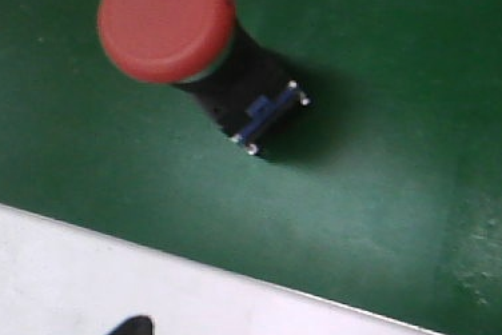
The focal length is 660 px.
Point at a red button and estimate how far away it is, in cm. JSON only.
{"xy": [168, 4], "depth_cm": 16.4}
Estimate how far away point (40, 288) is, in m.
0.325
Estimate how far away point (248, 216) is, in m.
0.239
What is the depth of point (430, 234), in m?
0.226
